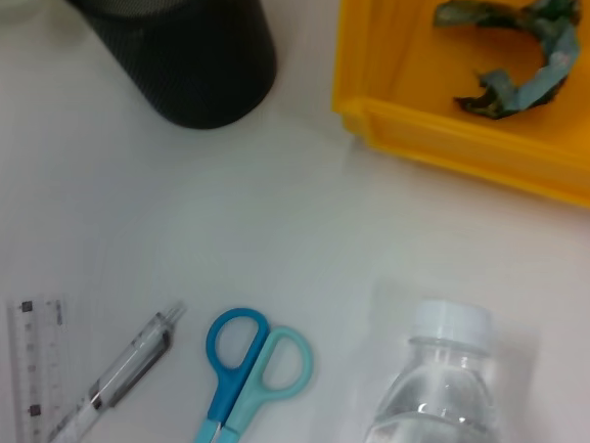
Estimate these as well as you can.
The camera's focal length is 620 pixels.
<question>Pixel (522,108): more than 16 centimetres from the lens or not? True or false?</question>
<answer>true</answer>
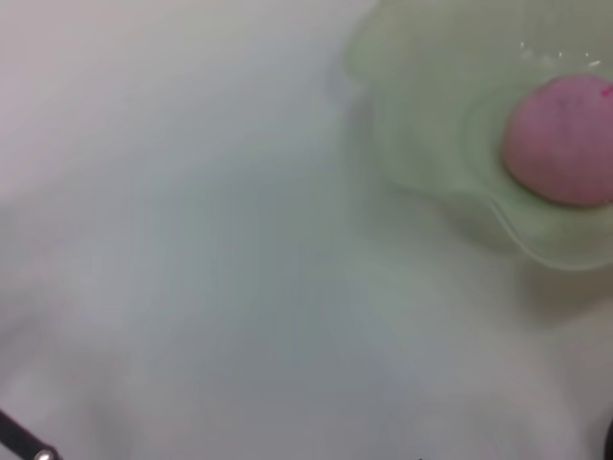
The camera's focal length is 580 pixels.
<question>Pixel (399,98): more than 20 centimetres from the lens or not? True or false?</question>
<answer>true</answer>
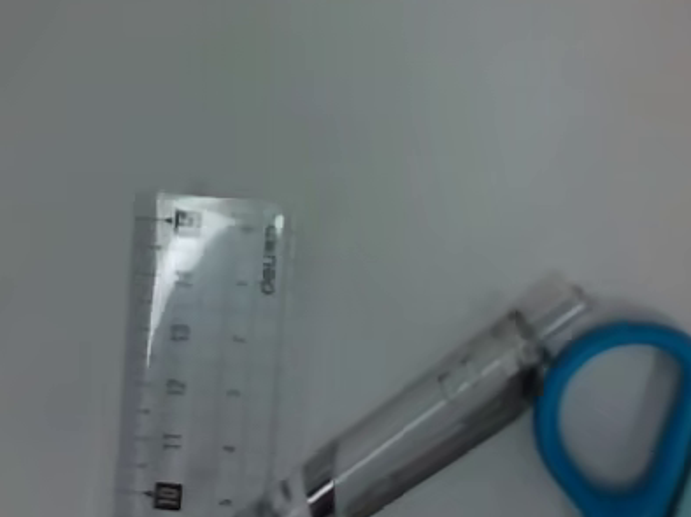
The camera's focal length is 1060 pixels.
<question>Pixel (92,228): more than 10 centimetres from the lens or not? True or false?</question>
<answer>true</answer>
